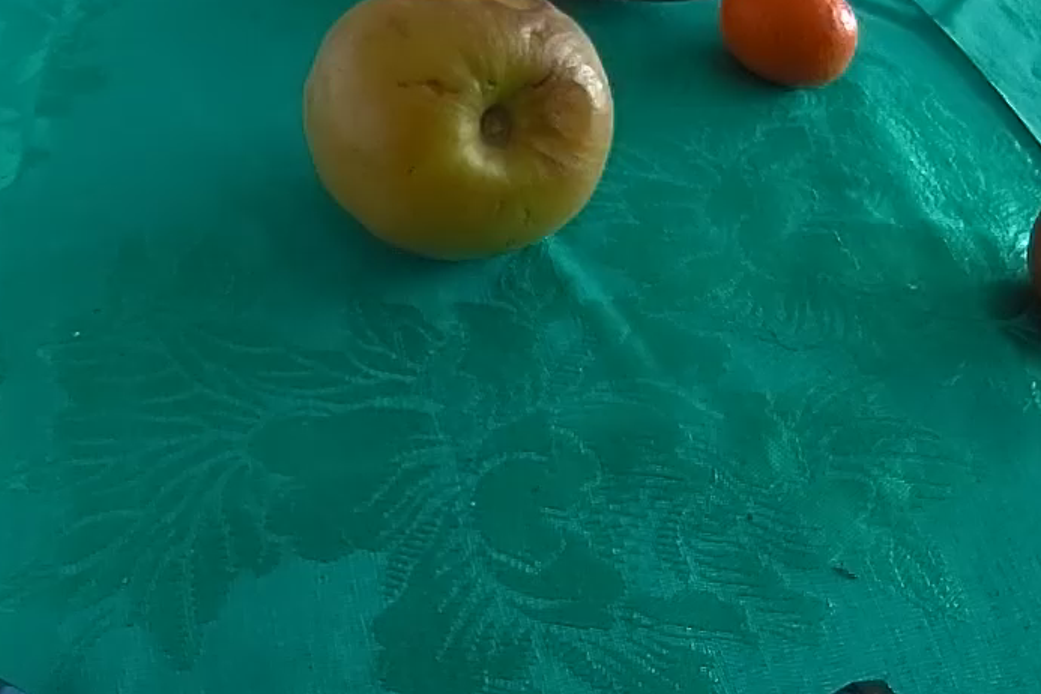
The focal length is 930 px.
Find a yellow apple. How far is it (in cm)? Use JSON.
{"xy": [454, 105], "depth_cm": 13.1}
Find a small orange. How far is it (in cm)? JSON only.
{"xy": [789, 23], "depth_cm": 18.3}
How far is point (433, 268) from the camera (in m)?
0.162
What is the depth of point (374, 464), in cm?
13.7
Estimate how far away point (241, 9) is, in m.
0.217
